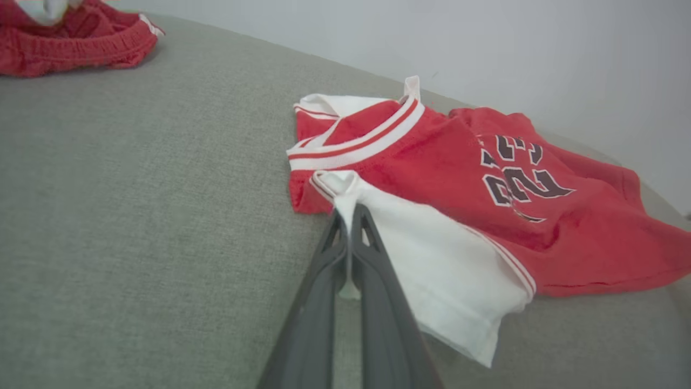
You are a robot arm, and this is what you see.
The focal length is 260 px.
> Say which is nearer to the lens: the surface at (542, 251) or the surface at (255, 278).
the surface at (255, 278)
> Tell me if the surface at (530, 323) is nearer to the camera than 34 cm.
yes
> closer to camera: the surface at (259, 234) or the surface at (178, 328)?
the surface at (178, 328)
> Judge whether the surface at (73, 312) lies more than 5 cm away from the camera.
yes
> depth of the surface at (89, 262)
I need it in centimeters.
12.6 cm
